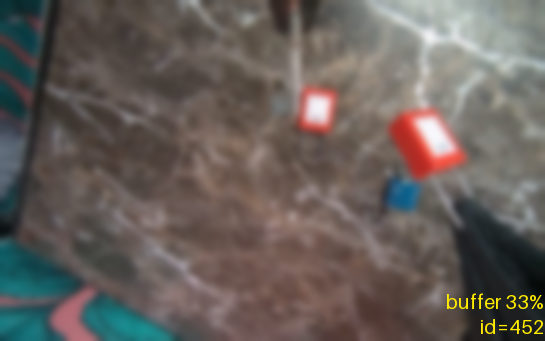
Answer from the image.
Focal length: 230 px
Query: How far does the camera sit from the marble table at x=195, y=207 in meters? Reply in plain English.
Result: Its depth is about 0.373 metres.
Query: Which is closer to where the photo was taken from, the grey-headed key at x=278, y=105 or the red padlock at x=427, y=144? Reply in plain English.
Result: It looks like the red padlock is nearer.
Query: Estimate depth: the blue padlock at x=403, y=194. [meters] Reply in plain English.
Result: Its depth is about 0.280 metres.
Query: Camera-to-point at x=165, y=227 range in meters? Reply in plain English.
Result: Depth: 0.398 metres.
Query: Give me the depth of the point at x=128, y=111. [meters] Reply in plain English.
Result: It's about 0.346 metres away.
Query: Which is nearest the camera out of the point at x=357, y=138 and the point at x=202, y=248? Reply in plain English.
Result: The point at x=357, y=138 is nearer.
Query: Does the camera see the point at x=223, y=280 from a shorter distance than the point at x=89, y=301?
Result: Yes.
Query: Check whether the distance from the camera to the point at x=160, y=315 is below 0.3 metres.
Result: No.
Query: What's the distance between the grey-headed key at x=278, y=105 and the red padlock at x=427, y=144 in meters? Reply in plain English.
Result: My estimate is 0.182 metres.
